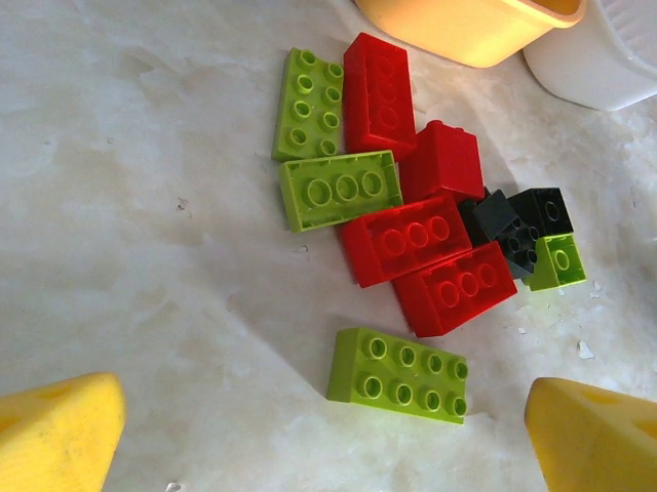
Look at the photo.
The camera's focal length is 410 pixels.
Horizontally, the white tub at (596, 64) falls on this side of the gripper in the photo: right
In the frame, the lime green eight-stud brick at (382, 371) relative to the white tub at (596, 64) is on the left.
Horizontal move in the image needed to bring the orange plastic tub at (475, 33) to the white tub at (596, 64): right.
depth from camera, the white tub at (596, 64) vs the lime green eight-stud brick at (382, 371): farther
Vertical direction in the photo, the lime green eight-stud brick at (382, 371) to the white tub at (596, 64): up.
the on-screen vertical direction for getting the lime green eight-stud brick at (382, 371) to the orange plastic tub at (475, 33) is up
